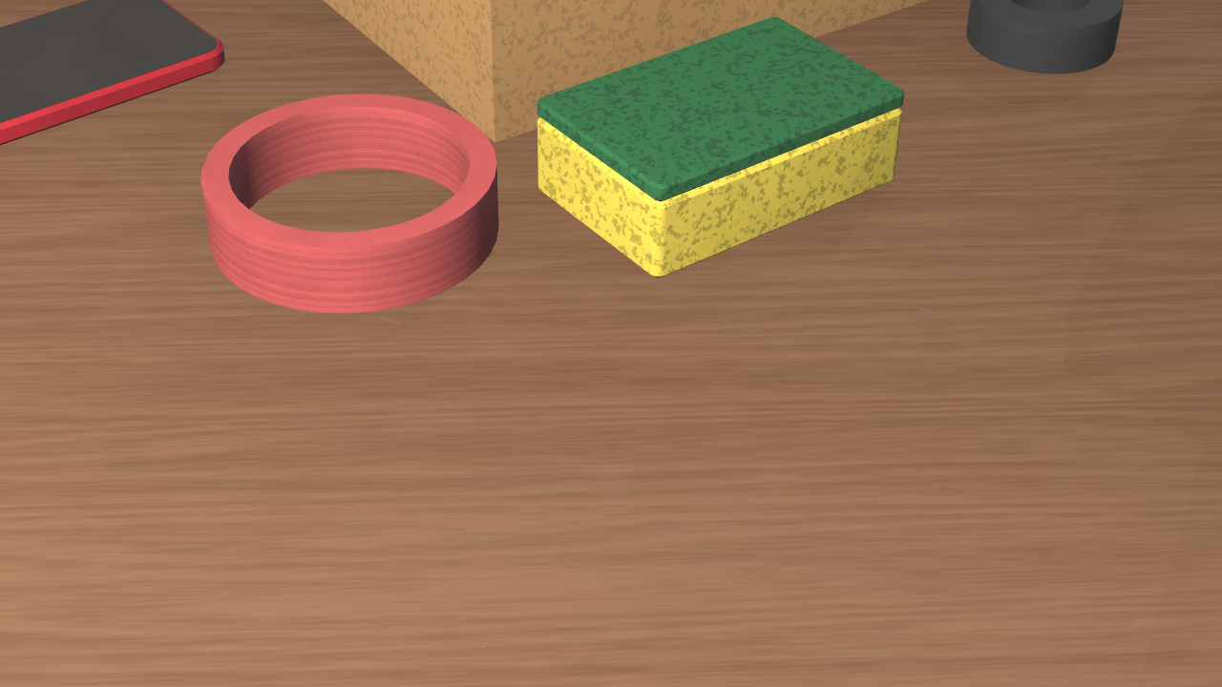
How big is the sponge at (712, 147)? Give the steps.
Physical span ≈ 11.7 cm
Edge pixels: (557, 202), (894, 85)
Span in pixels = √((894 − 557)² + (202 − 85)²) = 357 px
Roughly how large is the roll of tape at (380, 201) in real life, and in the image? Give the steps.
Physical span ≈ 9.0 cm
Edge pixels: (205, 214), (497, 193)
Span in pixels = √((497 − 205)² + (214 − 193)²) = 293 px
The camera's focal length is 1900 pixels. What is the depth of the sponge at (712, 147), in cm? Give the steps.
Depth = focal length × physical span / span in pixels = 1900 × 11.7 / 357 = 62.3 cm
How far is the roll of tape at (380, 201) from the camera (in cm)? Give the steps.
Depth = focal length × physical span / span in pixels = 1900 × 9.0 / 293 = 58.4 cm
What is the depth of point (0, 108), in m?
0.659
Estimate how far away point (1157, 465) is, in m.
0.524
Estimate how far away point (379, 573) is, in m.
0.487
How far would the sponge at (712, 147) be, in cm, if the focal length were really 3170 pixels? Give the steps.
Depth = focal length × physical span / span in pixels = 3170 × 11.7 / 357 = 103.9 cm
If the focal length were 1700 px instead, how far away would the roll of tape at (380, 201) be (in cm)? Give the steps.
Depth = focal length × physical span / span in pixels = 1700 × 9.0 / 293 = 52.2 cm
